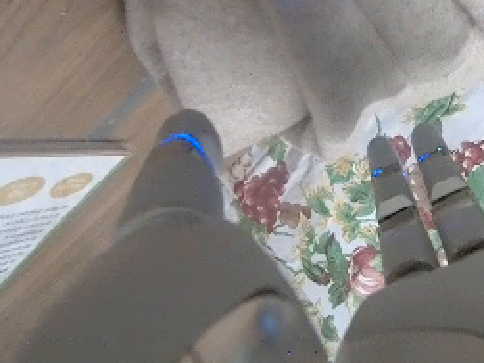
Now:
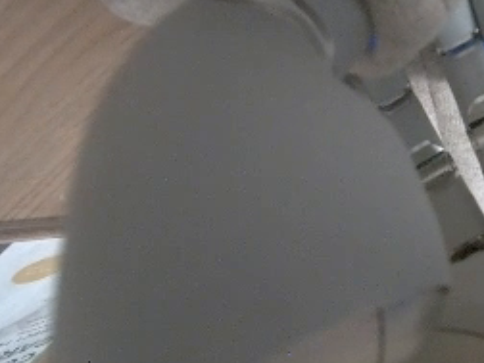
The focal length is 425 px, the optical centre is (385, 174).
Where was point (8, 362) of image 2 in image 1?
out of view
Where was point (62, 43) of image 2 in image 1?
out of view
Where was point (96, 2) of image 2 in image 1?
out of view
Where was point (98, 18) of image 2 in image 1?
out of view
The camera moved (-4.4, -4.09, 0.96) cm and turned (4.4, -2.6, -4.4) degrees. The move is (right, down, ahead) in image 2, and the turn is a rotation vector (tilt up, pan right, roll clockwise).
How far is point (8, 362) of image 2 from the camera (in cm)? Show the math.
Match in image 1: out of view, so can't triangulate
Estimated depth ≈ 36.8 cm
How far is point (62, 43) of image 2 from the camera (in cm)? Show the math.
Match in image 1: out of view, so can't triangulate
Estimated depth ≈ 15.5 cm
